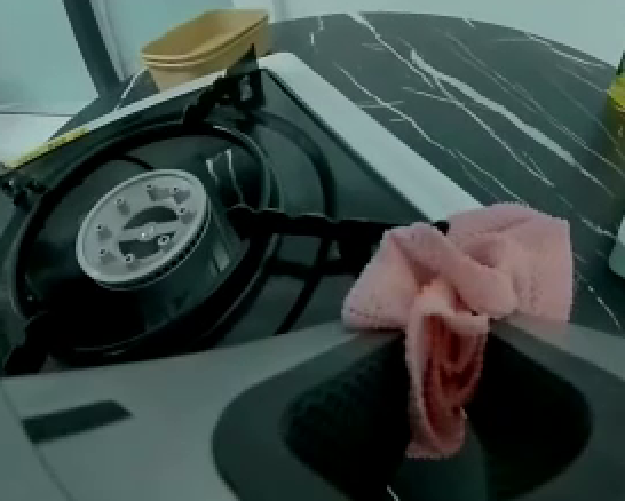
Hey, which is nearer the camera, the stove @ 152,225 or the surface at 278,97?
stove @ 152,225

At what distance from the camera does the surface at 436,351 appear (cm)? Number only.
9.7

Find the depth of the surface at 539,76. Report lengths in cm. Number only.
33.2

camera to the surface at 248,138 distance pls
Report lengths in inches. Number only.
7.5

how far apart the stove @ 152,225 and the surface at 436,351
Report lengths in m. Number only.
0.149

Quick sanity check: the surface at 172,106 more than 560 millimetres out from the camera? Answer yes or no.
No

